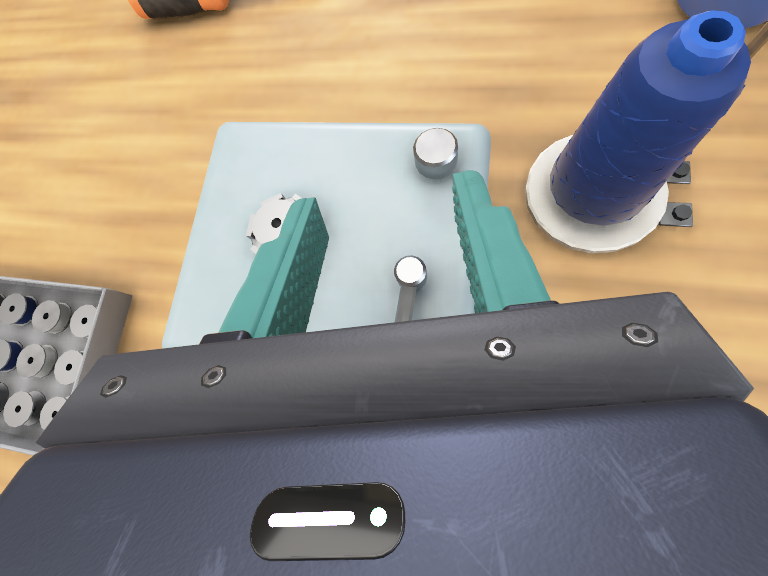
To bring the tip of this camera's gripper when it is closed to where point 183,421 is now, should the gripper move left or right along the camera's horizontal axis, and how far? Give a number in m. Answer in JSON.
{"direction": "left", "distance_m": 0.034}

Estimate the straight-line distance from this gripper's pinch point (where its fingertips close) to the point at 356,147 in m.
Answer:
0.091

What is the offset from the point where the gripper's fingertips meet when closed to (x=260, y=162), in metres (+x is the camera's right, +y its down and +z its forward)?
(-0.078, -0.046, 0.082)

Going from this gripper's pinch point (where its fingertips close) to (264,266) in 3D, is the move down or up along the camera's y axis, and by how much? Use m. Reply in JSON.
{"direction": "down", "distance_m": 0.026}

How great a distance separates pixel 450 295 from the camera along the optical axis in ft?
0.629

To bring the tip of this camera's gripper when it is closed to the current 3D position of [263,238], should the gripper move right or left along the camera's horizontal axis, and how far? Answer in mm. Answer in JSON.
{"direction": "left", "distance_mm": 66}

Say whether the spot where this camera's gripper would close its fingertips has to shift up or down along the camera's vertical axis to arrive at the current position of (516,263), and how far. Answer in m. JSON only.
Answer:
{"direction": "down", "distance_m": 0.026}

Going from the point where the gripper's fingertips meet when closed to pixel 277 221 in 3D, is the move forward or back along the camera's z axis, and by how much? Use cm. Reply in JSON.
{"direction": "forward", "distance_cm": 5.5}

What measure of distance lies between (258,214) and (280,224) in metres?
0.013

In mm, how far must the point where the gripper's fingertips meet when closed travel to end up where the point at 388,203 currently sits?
63

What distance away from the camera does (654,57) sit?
16.0 cm

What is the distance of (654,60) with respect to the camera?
0.522ft

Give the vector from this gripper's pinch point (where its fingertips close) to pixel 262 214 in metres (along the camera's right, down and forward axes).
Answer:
(-0.067, -0.008, 0.053)

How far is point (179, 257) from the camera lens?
0.325 m

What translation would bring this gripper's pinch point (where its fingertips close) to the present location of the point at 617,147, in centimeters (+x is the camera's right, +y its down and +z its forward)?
(11.8, -3.9, 4.0)

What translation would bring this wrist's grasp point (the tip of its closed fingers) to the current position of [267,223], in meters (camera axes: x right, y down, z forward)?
(-0.064, -0.002, 0.051)

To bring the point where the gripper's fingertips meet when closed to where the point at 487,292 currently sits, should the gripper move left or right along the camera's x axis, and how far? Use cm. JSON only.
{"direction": "right", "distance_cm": 2.4}

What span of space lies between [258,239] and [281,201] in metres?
0.024

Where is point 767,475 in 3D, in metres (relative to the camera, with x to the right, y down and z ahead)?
(0.041, 0.020, 0.040)
